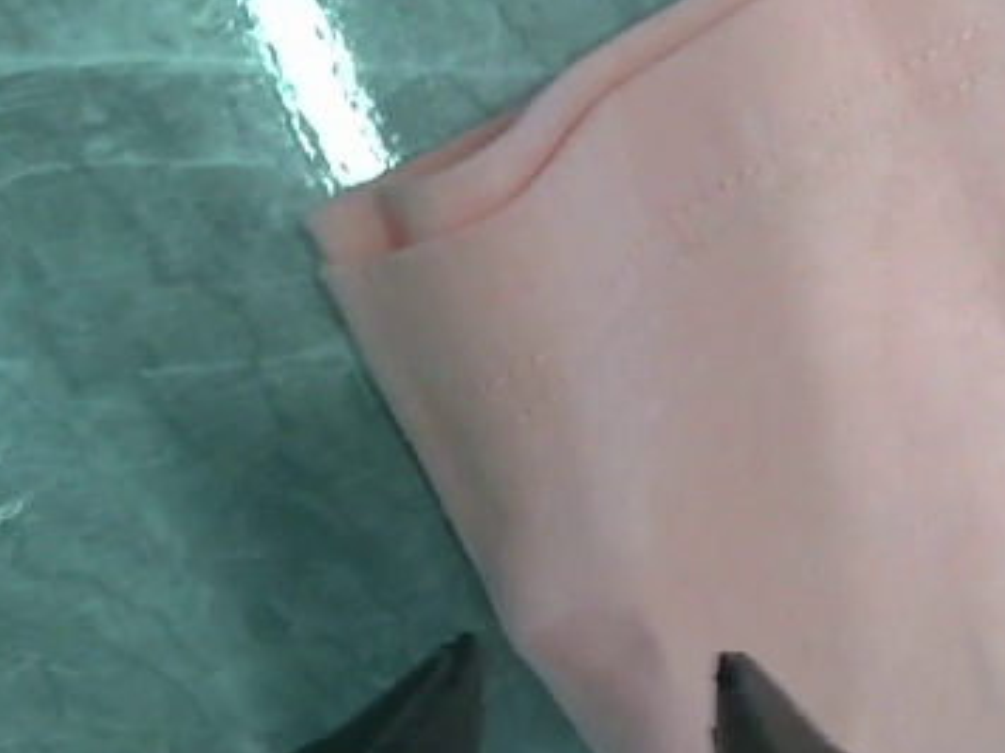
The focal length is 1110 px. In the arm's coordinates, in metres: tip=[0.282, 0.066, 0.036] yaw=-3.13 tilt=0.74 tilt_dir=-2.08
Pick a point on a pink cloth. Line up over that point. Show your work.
Pink cloth: at (997, 322)
Spot straight below the gripper: (535, 617)
Gap right in the picture ≈ 0.083 m
Gap up in the picture ≈ 0.044 m
Picture right, in the arm's axes = (cos(yaw), sin(yaw)) = (cos(-3.13), sin(-3.13)) = (-1.000, -0.012)
Picture up, in the arm's axes = (-sin(yaw), cos(yaw)) = (0.012, -1.000)
Move = gap right × picture right + gap up × picture up = 0.083 × (-1.000, -0.012) + 0.044 × (0.012, -1.000) = (-0.082, -0.045) m
Target = tip + move = (0.282, 0.066) + (-0.082, -0.045) = (0.200, 0.021) m
Distance to move = √((-0.082)² + (-0.045)²) = 0.094 m
Lined up before moving (within 0.02 m)? 0.094 ≥ 0.02, so no
